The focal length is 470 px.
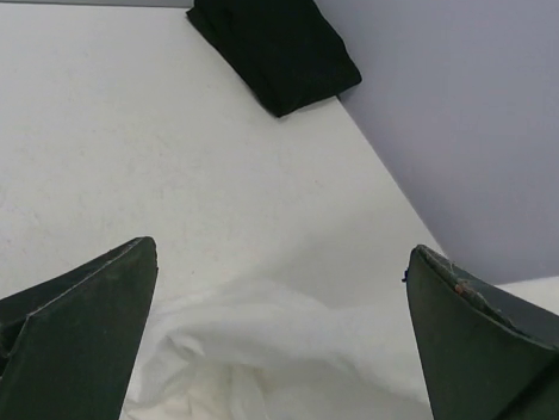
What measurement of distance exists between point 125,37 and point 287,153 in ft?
0.972

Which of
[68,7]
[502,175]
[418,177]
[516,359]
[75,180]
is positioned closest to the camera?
[516,359]

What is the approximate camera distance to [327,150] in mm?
803

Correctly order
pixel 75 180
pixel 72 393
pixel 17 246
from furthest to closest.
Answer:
pixel 75 180 > pixel 17 246 > pixel 72 393

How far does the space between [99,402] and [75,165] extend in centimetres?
48.7

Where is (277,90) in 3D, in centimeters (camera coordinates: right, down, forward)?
(-0.3, -19.0, 74.1)

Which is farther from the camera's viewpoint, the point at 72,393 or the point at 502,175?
the point at 502,175

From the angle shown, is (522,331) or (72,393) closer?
(522,331)

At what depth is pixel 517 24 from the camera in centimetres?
70.1

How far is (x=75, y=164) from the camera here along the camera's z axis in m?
0.549

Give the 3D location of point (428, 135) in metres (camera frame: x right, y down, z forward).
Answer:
(0.277, -0.139, 0.859)

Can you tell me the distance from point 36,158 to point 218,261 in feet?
0.777

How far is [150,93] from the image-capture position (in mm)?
661

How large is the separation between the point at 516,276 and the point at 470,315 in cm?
82.5

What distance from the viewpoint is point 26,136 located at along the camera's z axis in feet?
1.753

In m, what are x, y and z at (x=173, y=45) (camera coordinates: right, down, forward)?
(-0.166, -0.257, 0.733)

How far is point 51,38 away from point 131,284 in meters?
0.606

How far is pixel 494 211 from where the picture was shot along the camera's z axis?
814mm

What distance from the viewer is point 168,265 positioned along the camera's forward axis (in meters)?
0.546

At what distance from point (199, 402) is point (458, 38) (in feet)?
2.235

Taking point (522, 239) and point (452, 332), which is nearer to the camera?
point (452, 332)

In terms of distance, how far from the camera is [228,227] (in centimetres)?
61.5

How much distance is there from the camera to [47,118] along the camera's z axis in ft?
1.832
